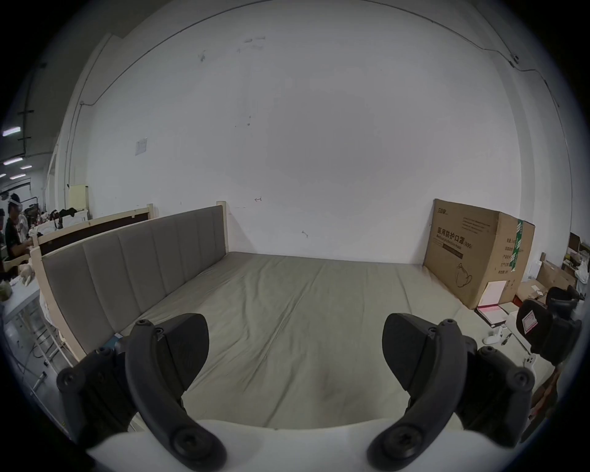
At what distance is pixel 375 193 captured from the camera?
1.032 meters

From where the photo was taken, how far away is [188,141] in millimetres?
1100

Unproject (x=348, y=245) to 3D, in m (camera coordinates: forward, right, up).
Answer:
(1.141, 0.361, -0.061)

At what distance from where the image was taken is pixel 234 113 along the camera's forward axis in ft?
3.310

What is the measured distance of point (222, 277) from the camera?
2.851ft

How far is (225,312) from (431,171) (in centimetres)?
146.1

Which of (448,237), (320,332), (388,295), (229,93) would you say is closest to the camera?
(320,332)

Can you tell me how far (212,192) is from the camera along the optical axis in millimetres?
1182

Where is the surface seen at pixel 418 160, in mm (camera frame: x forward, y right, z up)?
(918, 830, 516)

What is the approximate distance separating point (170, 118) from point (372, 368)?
2081 millimetres

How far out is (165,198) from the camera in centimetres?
125.1

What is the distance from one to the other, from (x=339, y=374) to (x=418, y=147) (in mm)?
1319

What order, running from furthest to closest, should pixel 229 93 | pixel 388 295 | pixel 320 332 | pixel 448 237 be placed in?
pixel 229 93, pixel 448 237, pixel 388 295, pixel 320 332

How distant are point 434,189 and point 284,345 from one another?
130.6 centimetres

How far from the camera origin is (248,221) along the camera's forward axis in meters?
1.199

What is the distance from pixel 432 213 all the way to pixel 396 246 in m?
0.372

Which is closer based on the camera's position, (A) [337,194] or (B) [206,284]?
(B) [206,284]

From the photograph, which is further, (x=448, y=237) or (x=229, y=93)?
(x=229, y=93)

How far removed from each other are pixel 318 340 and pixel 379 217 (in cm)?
88.2

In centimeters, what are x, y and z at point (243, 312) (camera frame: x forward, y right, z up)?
(61.0, -19.8, -29.0)

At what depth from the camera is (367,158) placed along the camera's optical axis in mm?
981

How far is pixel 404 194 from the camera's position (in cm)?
100.0
